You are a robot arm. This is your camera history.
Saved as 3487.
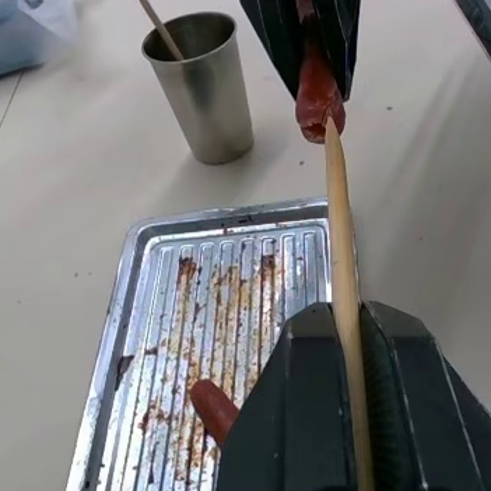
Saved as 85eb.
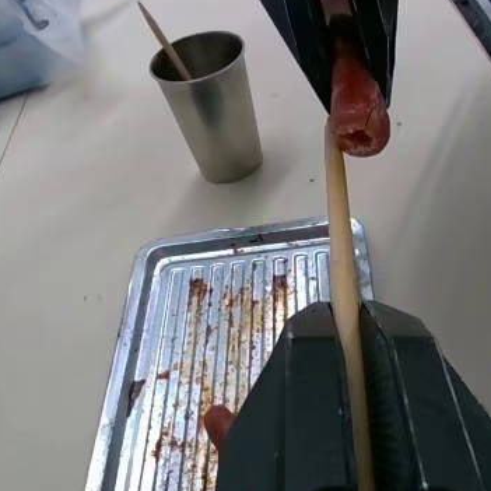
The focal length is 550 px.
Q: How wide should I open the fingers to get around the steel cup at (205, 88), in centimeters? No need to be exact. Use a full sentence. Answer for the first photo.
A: The steel cup at (205, 88) measures 5 cm across.
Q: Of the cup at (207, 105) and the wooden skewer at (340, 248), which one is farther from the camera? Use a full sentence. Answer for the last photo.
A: Comparing the wooden skewer at (340, 248) with the cup at (207, 105), the object at greater depth is the cup.
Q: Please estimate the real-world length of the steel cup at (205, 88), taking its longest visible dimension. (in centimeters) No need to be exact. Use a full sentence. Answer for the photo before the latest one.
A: A ruler laid along the steel cup at (205, 88) would read about 10 cm.
